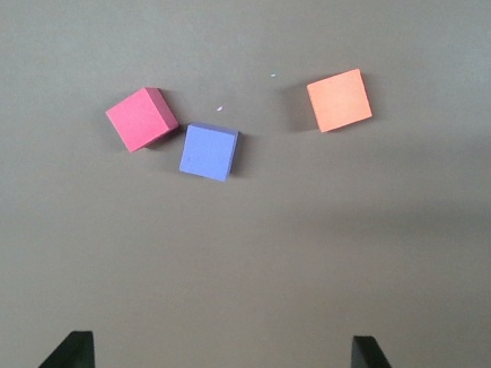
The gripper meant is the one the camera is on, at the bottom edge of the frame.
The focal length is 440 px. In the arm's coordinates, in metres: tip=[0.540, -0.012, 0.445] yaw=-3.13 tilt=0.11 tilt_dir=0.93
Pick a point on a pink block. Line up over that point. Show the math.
Pink block: at (142, 116)
Where the gripper would land: (265, 179)
Gap right in the picture ~ -0.150 m
Gap up in the picture ~ 0.089 m
Picture right, in the arm's axes = (cos(yaw), sin(yaw)) = (cos(-3.13), sin(-3.13)) = (-1.000, -0.012)
Picture up, in the arm's axes = (-sin(yaw), cos(yaw)) = (0.012, -1.000)
Move = gap right * picture right + gap up * picture up = -0.150 * (-1.000, -0.012) + 0.089 * (0.012, -1.000) = (0.151, -0.087) m
Goal = tip + move = (0.540, -0.012) + (0.151, -0.087) = (0.691, -0.099) m
Length of the move = sqrt(0.151**2 + (-0.087)**2) = 0.174 m
Lined up to begin with (within 0.02 m)? 0.174 >= 0.02, so no
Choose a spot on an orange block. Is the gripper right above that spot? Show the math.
Orange block: at (339, 97)
Where the gripper would land: (265, 179)
Gap right in the picture ~ 0.090 m
Gap up in the picture ~ 0.107 m
Picture right, in the arm's axes = (cos(yaw), sin(yaw)) = (cos(-3.13), sin(-3.13)) = (-1.000, -0.012)
Picture up, in the arm's axes = (-sin(yaw), cos(yaw)) = (0.012, -1.000)
Move = gap right * picture right + gap up * picture up = 0.090 * (-1.000, -0.012) + 0.107 * (0.012, -1.000) = (-0.089, -0.108) m
Goal = tip + move = (0.540, -0.012) + (-0.089, -0.108) = (0.451, -0.120) m
Length of the move = sqrt((-0.089)**2 + (-0.108)**2) = 0.140 m
Lined up (within 0.02 m)? 0.140 >= 0.02, so no
